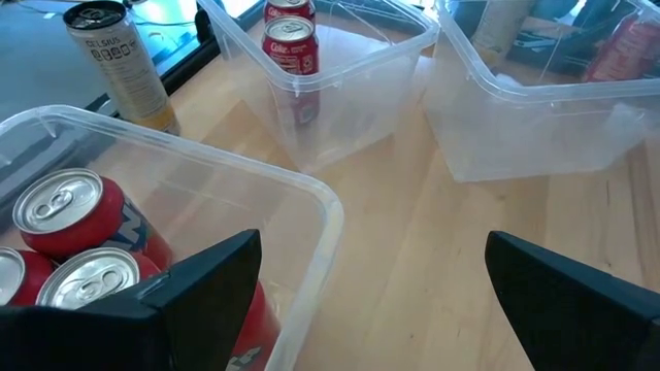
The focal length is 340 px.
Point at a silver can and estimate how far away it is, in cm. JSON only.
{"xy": [101, 29], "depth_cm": 30.5}
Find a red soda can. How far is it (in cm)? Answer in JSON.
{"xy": [76, 215], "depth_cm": 21.9}
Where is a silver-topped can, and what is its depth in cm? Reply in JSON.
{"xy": [104, 269], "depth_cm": 19.9}
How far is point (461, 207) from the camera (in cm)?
38.1
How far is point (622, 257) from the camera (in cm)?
34.8
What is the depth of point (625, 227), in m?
0.369
